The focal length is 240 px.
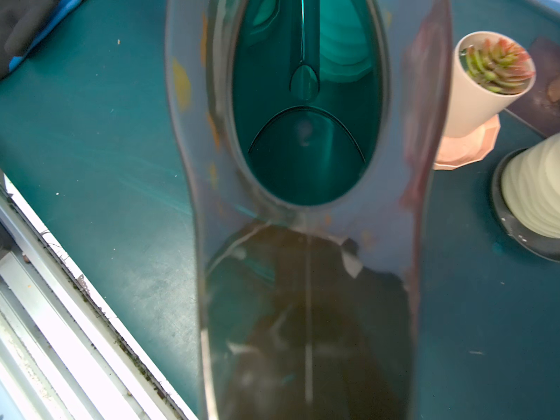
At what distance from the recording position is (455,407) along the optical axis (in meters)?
0.239

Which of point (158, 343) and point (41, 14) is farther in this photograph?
point (41, 14)

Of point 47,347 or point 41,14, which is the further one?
point 41,14

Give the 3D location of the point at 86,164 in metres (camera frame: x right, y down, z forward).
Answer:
(-0.251, -0.056, 0.325)

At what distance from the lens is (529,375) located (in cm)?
24.1

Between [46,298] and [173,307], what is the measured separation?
0.468 feet

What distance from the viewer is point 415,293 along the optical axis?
0.260 m

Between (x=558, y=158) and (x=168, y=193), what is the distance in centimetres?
42.7

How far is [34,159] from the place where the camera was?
0.331m

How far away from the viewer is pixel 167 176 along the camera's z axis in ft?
1.036

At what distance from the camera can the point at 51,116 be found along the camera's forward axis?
0.346 metres

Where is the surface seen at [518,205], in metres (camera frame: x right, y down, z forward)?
(0.277, -0.005, 0.253)

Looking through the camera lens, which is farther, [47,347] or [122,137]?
[122,137]

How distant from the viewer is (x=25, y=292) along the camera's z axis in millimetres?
294

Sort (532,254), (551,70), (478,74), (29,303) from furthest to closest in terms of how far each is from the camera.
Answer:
(551,70) → (29,303) → (532,254) → (478,74)

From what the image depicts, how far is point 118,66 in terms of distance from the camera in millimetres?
360

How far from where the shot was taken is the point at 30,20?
0.357 metres

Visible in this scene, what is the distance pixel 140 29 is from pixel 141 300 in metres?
0.375

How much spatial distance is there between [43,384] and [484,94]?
1.768 feet

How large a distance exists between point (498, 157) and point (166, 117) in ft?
1.514

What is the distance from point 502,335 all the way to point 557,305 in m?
0.077

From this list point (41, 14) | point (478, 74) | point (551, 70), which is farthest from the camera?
point (41, 14)

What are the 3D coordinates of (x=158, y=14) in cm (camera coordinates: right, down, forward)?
(-19.4, -29.3, 38.3)
